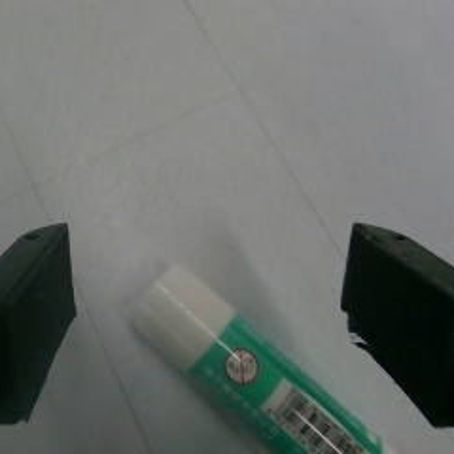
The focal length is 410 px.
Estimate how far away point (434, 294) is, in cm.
7.1
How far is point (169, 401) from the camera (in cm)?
15.1
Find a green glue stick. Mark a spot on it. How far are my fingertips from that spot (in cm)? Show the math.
Where the fingertips would meet: pixel (204, 250), depth ≈ 11.2 cm
Green glue stick: pixel (190, 324), depth ≈ 13.0 cm
Ahead = object depth - fingertip depth = 13.0 - 11.2 = 1.8 cm
Right of the fingertips ≈ -0.3 cm
Down from the fingertips ≈ 2.4 cm
Distance = √(ahead² + right² + down²) = √(1.8² + (-0.3)² + 2.4²) = 3.0 cm
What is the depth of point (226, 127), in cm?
17.3
